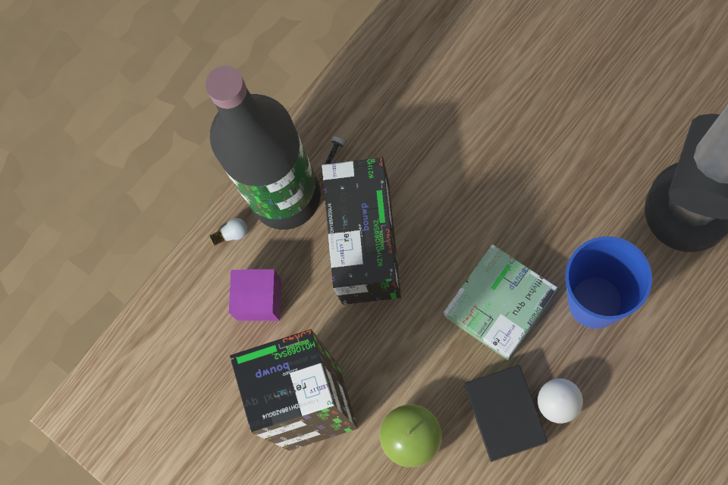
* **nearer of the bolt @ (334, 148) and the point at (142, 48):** bolt @ (334, 148)
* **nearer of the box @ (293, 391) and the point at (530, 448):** box @ (293, 391)
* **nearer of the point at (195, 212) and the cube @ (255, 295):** cube @ (255, 295)
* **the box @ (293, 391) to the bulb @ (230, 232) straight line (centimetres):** 28.0
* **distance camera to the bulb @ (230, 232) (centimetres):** 115.1
